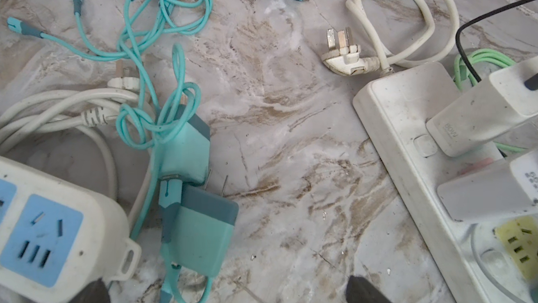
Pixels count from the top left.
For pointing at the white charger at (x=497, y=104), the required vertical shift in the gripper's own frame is up.
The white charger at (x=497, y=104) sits 7.5 inches from the gripper's fingertips.
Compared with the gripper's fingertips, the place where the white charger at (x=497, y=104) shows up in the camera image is higher.
